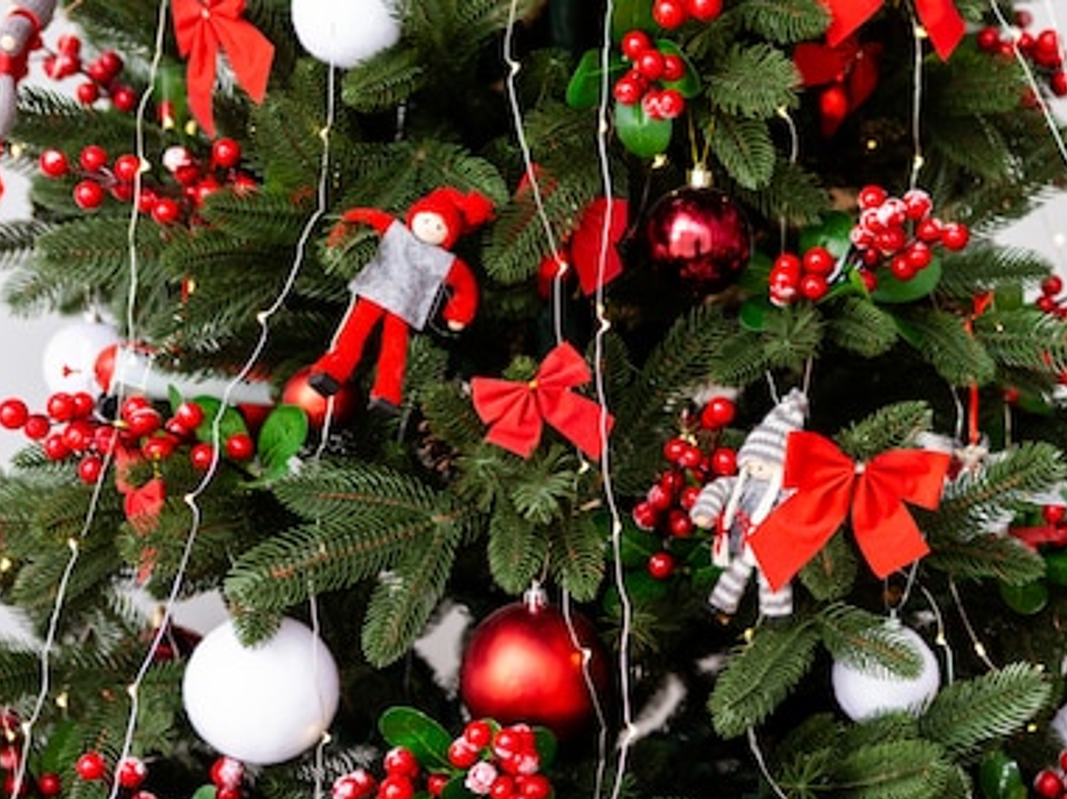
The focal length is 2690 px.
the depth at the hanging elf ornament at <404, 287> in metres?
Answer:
1.44m.
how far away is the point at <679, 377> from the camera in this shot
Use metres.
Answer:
1.55m.
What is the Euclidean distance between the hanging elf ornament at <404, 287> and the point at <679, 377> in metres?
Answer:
0.18m.
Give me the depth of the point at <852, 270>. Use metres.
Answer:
1.52m.
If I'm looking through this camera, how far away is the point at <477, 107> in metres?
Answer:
1.58m.
